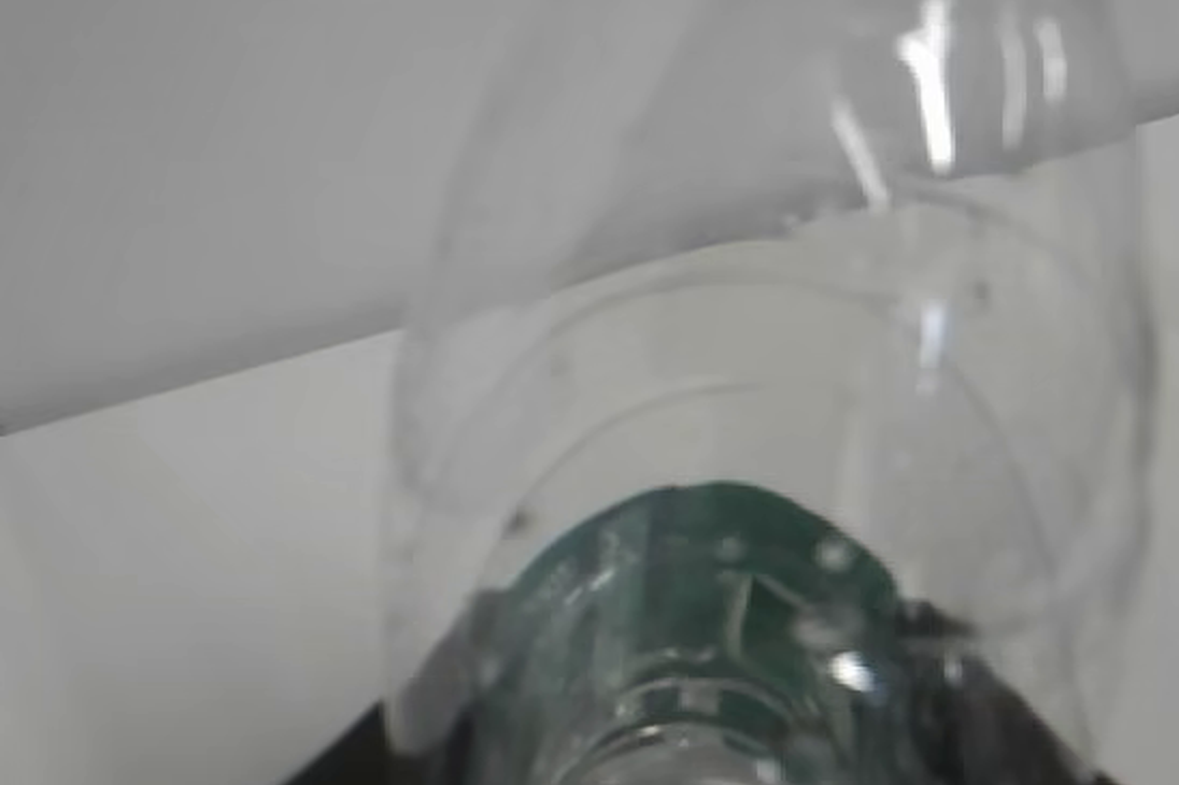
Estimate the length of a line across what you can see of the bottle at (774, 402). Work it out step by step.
Real size ≈ 21.9 cm
Edge pixels: (396, 402), (1149, 402)
Size in the image = 1149 − 396 = 753 px
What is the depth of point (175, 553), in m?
0.213
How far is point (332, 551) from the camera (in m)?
0.219
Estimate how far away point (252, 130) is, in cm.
24.1
